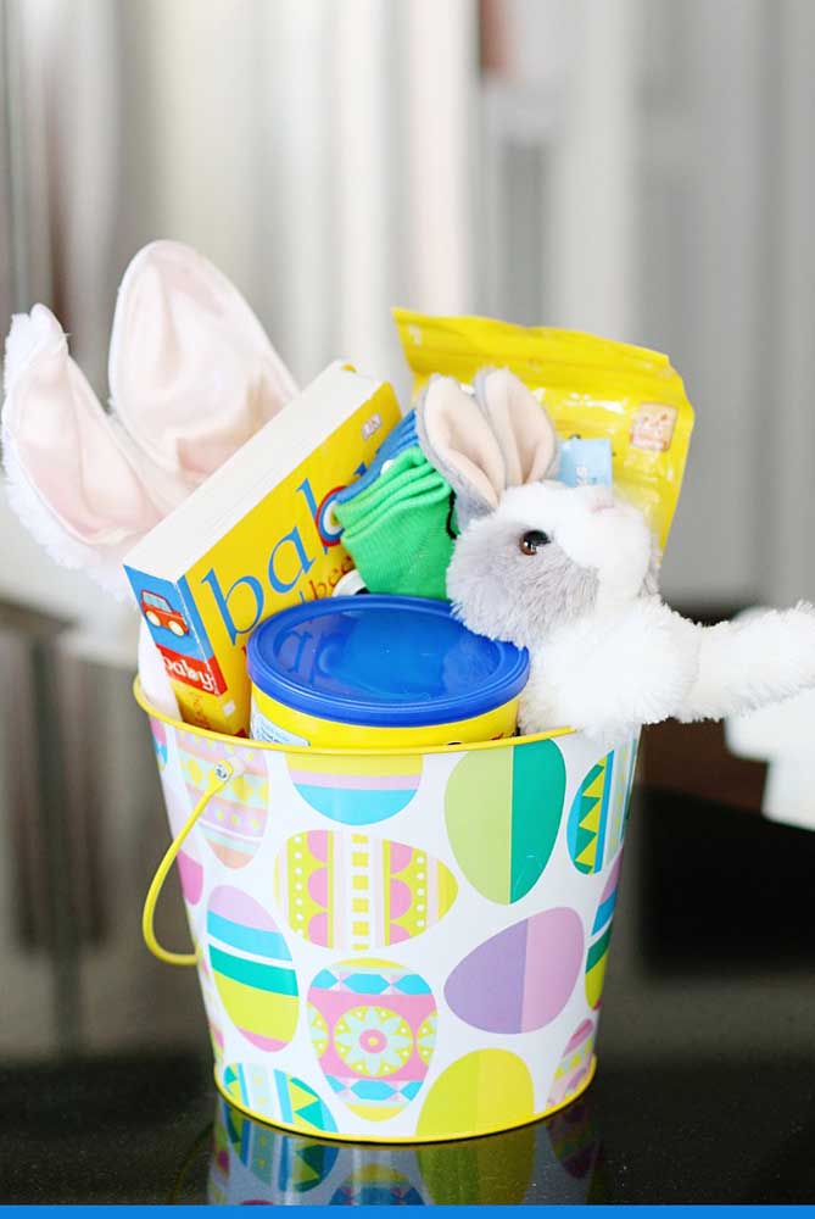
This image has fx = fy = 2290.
camera to the yellow package distance pls
I need it in metres. Round it. -> About 1.05 m
Tell me the distance from the viewpoint to the folded green sock at 402,528. I need it in metres. Round it. -> About 0.98 m
Distance between the easter basket at 395,923 and the container with blue lid at 379,677 please
I need it in metres. Round it. -> About 0.10 m
How far is the yellow package at 576,394 from the folded green sock at 402,528, in metres? Round it. -> About 0.12 m
Need depth of the container with blue lid from the camera. I need it in metres. Round it. -> About 0.91 m
Distance of the surface at 424,1030 relative to the surface at 478,919, in metres? Round it. -> About 0.05 m
